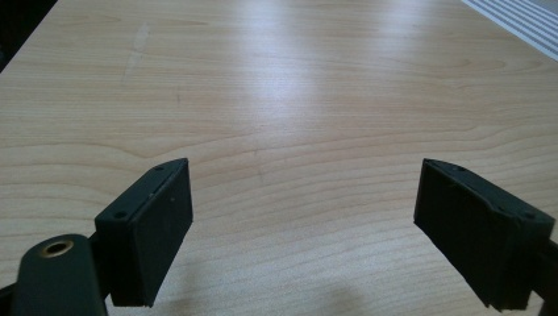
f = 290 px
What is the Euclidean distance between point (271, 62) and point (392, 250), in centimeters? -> About 16.2 cm apart.
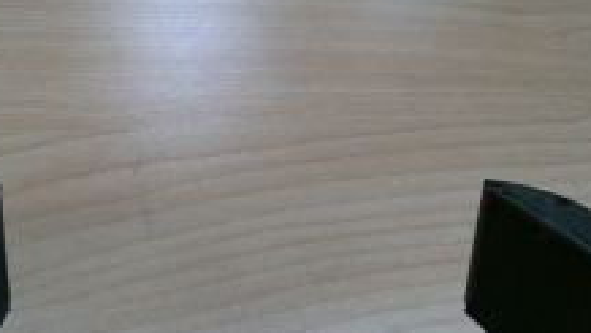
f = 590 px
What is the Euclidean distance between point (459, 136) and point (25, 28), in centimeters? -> About 14.5 cm apart.
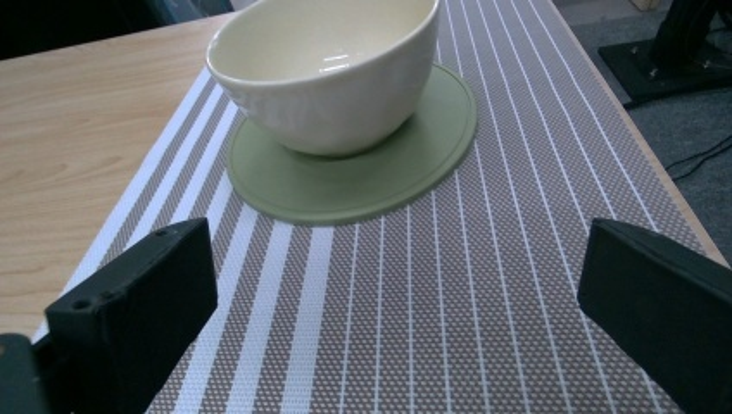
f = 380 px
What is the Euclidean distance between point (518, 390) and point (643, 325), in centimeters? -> About 6.8 cm apart.
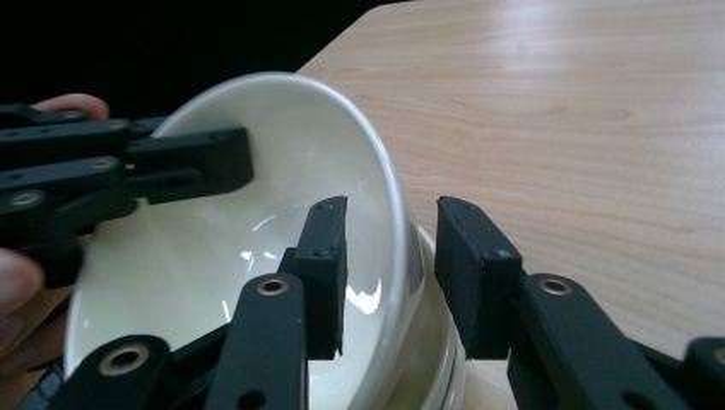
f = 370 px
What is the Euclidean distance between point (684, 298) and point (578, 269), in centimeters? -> About 4.3 cm apart.
